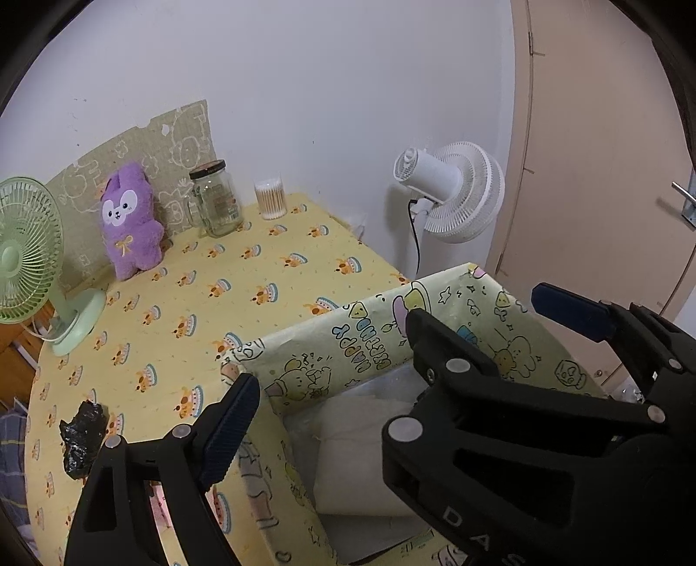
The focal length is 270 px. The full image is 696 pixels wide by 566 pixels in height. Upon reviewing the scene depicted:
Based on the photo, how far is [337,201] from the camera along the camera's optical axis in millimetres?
678

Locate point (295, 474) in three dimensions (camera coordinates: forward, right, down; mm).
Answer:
(142, -35, 107)

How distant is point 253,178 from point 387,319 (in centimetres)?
51.8

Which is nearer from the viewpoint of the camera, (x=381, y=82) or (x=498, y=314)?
(x=498, y=314)

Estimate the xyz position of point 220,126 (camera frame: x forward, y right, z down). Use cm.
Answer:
(41.6, -27.1, -36.9)

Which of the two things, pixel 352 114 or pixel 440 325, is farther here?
pixel 352 114

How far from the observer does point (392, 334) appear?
0.19 m

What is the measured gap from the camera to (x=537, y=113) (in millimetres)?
602

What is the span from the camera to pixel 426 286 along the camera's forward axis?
18.0 centimetres

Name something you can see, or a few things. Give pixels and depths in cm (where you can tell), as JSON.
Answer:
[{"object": "folded white towel", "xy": [361, 453], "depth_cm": 15.6}, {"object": "glass jar", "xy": [215, 198]}, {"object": "purple plush toy", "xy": [130, 222], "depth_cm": 35.0}, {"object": "yellow tablecloth", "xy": [208, 279], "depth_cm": 36.5}, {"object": "green desk fan", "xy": [30, 261]}, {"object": "yellow cartoon-print storage box", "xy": [374, 344], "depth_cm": 18.9}]

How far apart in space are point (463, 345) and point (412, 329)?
0.03 meters

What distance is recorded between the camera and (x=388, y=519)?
0.14m

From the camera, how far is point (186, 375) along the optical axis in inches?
9.59

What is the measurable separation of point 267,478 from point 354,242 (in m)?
0.35

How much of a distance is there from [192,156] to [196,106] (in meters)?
0.11

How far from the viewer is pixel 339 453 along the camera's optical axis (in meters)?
0.16

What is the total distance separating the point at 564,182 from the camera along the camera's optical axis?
0.65 metres

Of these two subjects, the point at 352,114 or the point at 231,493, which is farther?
the point at 352,114
